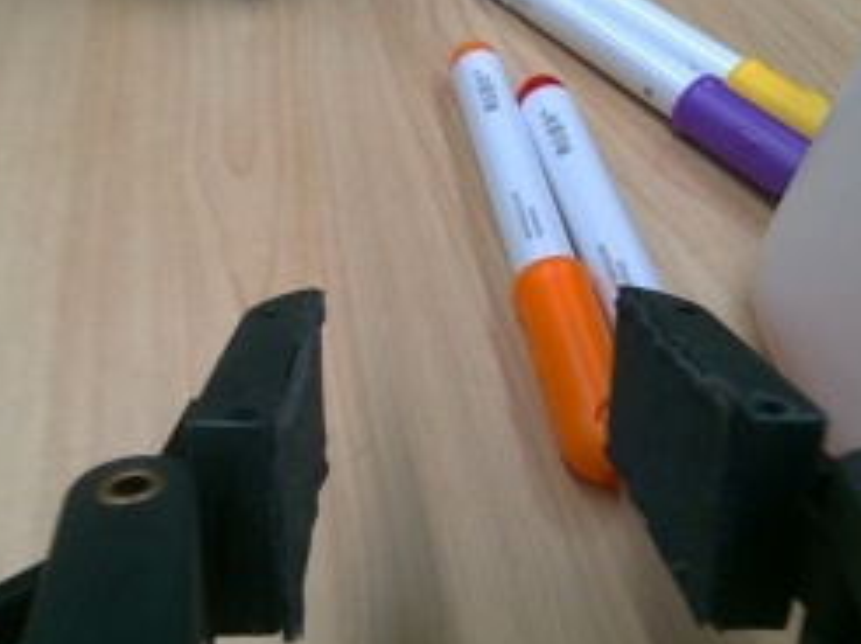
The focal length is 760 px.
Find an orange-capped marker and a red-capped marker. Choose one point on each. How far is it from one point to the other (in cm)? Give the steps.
Orange-capped marker: pixel (537, 246), depth ≈ 16.9 cm
Red-capped marker: pixel (582, 190), depth ≈ 18.0 cm
Gap across the image ≈ 1.9 cm
Depth gap = 18.0 - 16.9 = 1.1 cm
Distance = sqrt(gap across the image^2 + depth gap^2) = sqrt(1.9^2 + 1.1^2) = 2.2 cm
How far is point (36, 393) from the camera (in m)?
0.154
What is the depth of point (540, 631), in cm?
12.9
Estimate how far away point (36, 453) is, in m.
0.146
